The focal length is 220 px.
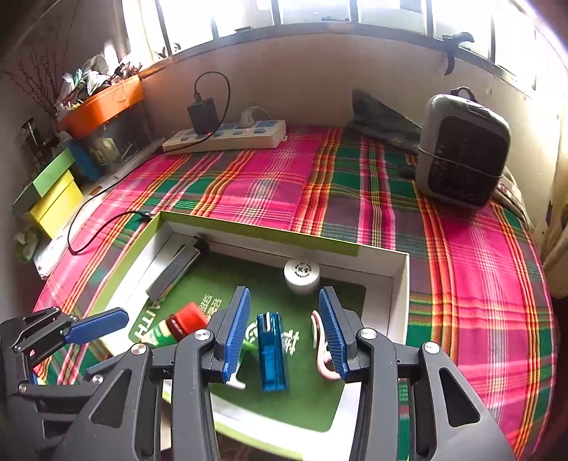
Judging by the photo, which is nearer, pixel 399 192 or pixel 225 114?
pixel 399 192

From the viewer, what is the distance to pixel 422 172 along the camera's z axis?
0.21m

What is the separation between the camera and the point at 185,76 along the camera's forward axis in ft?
1.19

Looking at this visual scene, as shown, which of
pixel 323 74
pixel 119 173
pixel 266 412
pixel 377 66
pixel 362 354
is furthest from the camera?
pixel 119 173

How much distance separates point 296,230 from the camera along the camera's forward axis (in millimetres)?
217

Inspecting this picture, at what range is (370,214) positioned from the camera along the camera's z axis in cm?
21.9

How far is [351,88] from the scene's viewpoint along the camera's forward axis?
1.020 ft

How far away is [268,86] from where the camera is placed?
13.91 inches

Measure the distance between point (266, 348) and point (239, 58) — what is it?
473 mm

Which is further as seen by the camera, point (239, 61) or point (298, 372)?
point (239, 61)

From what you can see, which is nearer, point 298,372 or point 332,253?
point 298,372

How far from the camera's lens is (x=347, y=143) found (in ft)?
1.08

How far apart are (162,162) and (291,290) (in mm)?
381

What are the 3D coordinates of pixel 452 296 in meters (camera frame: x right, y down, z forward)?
(0.150, 0.052, 0.145)

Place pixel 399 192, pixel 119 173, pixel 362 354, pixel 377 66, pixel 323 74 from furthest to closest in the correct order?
pixel 119 173
pixel 323 74
pixel 377 66
pixel 399 192
pixel 362 354

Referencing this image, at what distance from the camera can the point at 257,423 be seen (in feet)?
0.35

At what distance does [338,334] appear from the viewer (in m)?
0.08

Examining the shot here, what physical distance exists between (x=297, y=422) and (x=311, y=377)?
35 millimetres

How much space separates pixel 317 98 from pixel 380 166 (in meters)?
0.19

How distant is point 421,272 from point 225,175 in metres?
0.28

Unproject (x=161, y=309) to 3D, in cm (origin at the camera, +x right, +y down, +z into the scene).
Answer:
(-11.1, 6.5, 17.1)

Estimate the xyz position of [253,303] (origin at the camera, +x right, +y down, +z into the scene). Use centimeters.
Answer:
(-2.3, 5.2, 16.8)

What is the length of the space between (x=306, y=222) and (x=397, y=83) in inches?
12.35
